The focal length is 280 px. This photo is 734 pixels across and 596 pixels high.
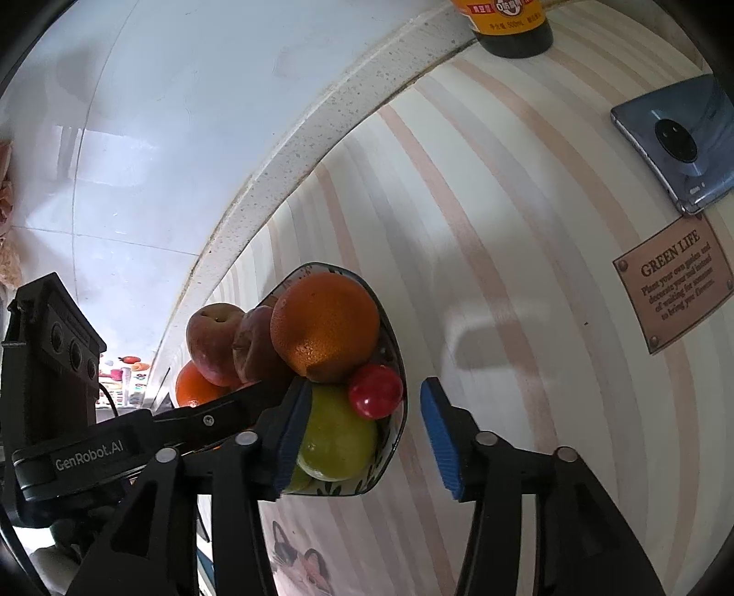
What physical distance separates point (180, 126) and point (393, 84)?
0.604 ft

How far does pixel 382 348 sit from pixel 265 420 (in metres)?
0.072

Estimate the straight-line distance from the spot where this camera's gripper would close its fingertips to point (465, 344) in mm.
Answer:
57

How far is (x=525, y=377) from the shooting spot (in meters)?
0.120

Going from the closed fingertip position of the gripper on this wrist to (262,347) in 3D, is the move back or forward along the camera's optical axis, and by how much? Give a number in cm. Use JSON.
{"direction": "forward", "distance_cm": 2.8}

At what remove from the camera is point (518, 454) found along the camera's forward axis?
70 mm

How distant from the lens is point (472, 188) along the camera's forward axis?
14.6cm

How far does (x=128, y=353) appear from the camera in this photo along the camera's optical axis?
0.483 m

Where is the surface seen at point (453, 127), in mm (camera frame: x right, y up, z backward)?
(60, 124, -155)

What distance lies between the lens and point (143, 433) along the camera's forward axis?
0.067 m

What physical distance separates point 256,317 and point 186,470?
4.60 inches

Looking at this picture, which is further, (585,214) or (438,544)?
(438,544)

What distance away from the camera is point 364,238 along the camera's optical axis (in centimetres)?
19.7

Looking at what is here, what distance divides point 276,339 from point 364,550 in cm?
18.5

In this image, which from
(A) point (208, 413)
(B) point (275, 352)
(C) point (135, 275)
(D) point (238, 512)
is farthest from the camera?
(C) point (135, 275)

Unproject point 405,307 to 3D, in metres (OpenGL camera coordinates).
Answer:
(0.024, 0.002, -0.170)

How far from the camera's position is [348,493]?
0.146 m

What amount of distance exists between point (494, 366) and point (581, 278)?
0.063m

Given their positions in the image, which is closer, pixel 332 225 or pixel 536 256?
pixel 536 256

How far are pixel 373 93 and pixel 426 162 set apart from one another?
9.4 cm

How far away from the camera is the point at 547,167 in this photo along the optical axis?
0.380ft

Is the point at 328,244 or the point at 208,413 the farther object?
the point at 328,244

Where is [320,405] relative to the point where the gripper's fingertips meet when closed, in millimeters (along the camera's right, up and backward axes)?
(-23, -9, -2)

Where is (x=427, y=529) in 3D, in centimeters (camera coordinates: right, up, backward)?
(4.0, -13.8, -13.8)

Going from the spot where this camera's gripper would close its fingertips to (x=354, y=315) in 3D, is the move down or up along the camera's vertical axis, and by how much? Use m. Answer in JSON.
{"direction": "up", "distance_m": 0.035}

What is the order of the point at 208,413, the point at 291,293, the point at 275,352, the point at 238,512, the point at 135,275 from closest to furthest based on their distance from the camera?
the point at 238,512 < the point at 208,413 < the point at 291,293 < the point at 275,352 < the point at 135,275

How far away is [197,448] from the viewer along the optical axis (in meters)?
0.096
